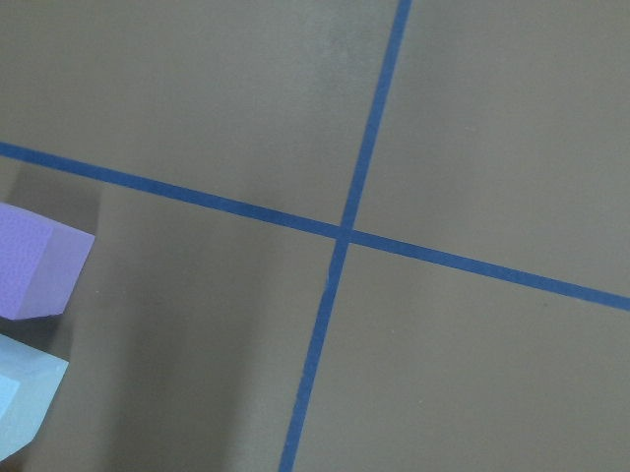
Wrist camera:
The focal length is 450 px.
Judging by eye, the purple block near x=34, y=265 is 26 cm from the camera.
The direct distance between the purple block near x=34, y=265 and the blue block near x=25, y=412 works out to 9 cm.
The range offset of the point at x=422, y=291 beyond the blue block near x=25, y=412 is 6 cm.
The point at x=493, y=417 sits 33 cm from the camera.
Along the camera's viewing axis, the point at x=572, y=249 is 34 cm out.
